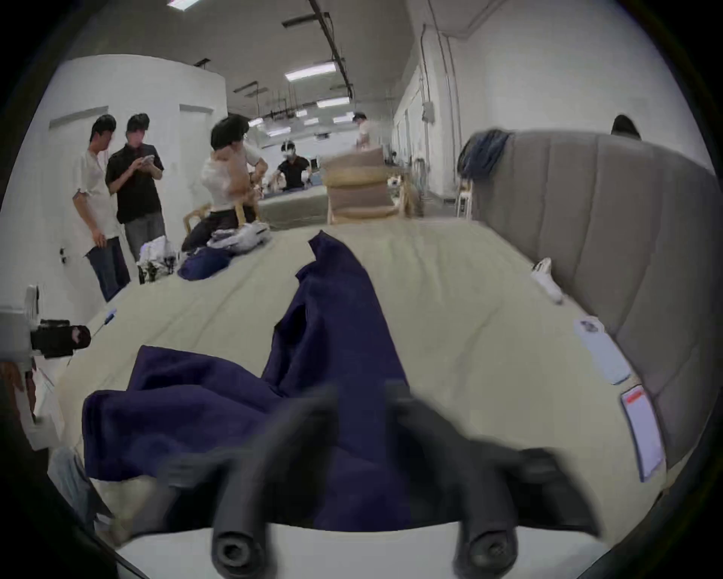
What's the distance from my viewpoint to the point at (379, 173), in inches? 41.8
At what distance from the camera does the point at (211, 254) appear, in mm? 616
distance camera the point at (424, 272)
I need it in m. 0.481
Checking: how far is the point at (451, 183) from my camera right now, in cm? 303.0
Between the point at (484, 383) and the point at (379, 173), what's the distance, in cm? 112.5
